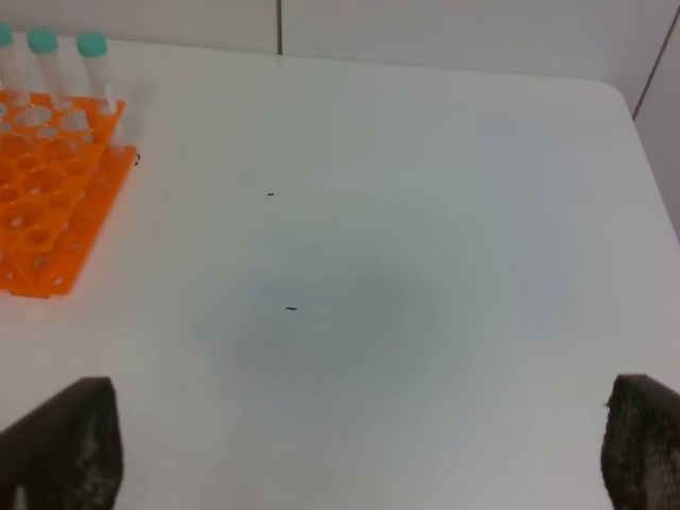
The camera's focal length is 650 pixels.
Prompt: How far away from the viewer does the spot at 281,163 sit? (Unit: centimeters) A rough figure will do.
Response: It's about 57 centimeters away.

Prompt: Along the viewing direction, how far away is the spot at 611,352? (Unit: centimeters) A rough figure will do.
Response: Looks like 45 centimeters.

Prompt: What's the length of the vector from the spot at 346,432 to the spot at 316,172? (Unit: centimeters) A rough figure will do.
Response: It comes to 24 centimeters.

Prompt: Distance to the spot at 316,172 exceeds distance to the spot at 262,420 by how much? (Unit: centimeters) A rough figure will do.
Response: It's 15 centimeters farther away.

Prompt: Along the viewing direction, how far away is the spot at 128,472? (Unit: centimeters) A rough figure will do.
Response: Estimated at 38 centimeters.

